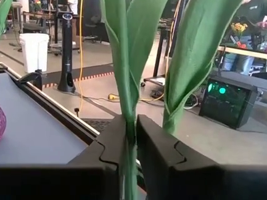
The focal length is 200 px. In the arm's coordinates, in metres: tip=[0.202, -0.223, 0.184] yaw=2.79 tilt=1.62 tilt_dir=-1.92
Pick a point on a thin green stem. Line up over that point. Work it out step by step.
Thin green stem: pixel (127, 98)
Where the gripper would land: (132, 123)
Gap right in the image ≈ -0.004 m
Gap up in the image ≈ 0.000 m
Image right, in the arm's axes = (cos(yaw), sin(yaw)) = (cos(2.79), sin(2.79)) = (-0.939, 0.344)
Image up, in the arm's axes = (-sin(yaw), cos(yaw)) = (-0.344, -0.939)
Move = gap right × image right + gap up × image up = -0.004 × (-0.939, 0.344) + 0.000 × (-0.344, -0.939) = (0.004, -0.001) m
Goal = tip + move = (0.202, -0.223) + (0.004, -0.001) = (0.206, -0.224) m
Distance to move = √(0.004² + (-0.001)²) = 0.004 m
Lined up to begin with (within 0.02 m)? 0.004 < 0.02, so yes
